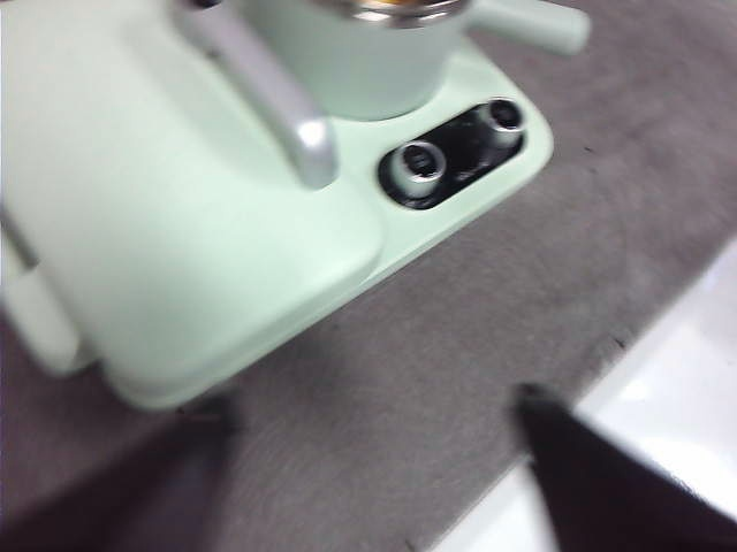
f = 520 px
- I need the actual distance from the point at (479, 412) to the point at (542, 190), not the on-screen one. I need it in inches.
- Roughly 8.1in.
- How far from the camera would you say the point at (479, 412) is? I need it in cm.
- It's 35.5cm away.
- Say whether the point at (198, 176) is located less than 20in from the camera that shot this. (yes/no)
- yes
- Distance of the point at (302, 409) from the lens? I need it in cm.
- The depth is 33.0cm.
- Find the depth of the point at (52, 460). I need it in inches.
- Close to 11.4in.
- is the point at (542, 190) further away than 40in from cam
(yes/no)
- no
